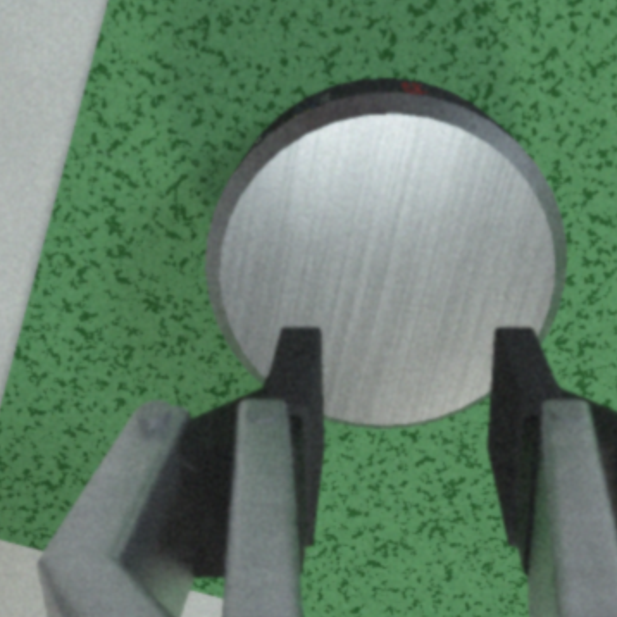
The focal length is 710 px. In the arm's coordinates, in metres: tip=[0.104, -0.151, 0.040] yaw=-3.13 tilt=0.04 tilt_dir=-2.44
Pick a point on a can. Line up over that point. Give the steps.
Can: at (386, 249)
Where the gripper would land: (395, 301)
Gap right in the picture ≈ -0.002 m
Gap up in the picture ≈ 0.013 m
Picture right, in the arm's axes = (cos(yaw), sin(yaw)) = (cos(-3.13), sin(-3.13)) = (-1.000, -0.012)
Picture up, in the arm's axes = (-sin(yaw), cos(yaw)) = (0.012, -1.000)
Move = gap right × picture right + gap up × picture up = -0.002 × (-1.000, -0.012) + 0.013 × (0.012, -1.000) = (0.002, -0.013) m
Target = tip + move = (0.104, -0.151) + (0.002, -0.013) = (0.106, -0.164) m
Length of the move = √(0.002² + (-0.013)²) = 0.013 m
Already lined up (within 0.02 m)? 0.013 < 0.02, so yes
